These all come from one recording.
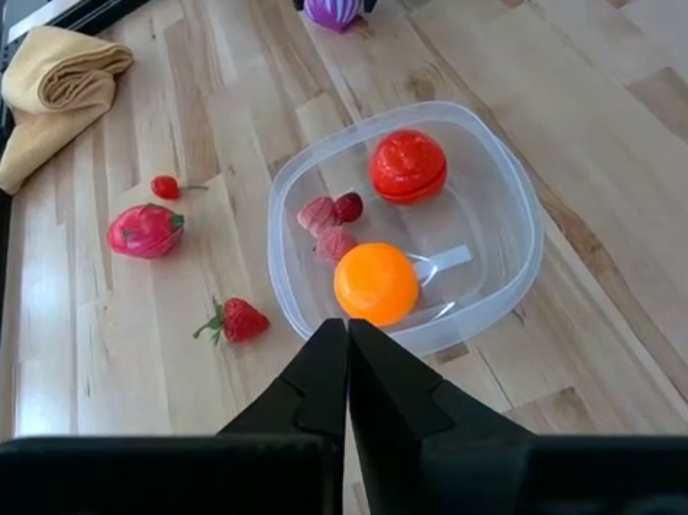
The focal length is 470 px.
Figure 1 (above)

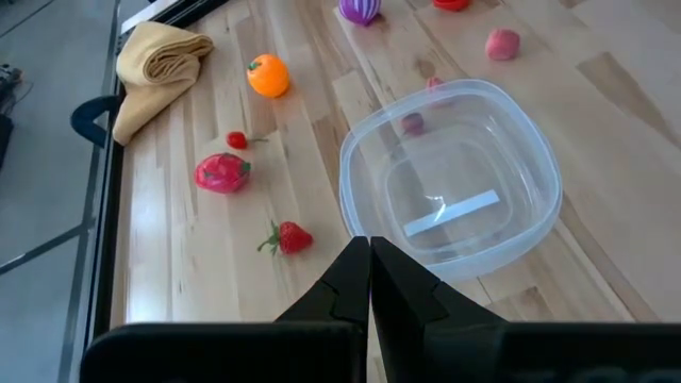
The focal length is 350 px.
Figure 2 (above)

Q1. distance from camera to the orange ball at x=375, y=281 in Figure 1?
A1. 287 mm

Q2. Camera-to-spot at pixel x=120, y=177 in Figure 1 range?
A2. 483 mm

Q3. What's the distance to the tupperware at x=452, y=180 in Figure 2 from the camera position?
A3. 322 mm

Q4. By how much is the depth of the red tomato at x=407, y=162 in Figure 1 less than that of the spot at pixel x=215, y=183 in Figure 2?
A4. 88 mm

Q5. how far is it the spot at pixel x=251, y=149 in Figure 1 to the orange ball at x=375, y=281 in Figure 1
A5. 216 mm

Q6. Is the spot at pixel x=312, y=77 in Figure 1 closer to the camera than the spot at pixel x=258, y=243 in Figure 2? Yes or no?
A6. no

